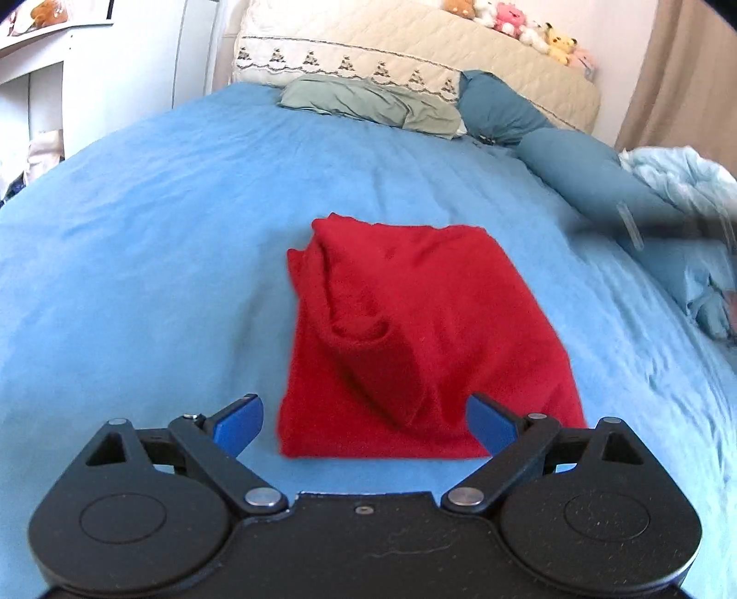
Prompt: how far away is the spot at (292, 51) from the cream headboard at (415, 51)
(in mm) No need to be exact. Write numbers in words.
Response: Five hundred seventeen millimetres

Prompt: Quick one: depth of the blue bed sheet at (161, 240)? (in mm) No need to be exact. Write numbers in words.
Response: Two hundred eighty-five millimetres

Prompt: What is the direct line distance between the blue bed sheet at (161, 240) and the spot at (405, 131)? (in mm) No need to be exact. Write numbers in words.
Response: Nine hundred twenty-seven millimetres

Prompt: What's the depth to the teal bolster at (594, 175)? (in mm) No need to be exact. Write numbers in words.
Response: Seven hundred seventeen millimetres

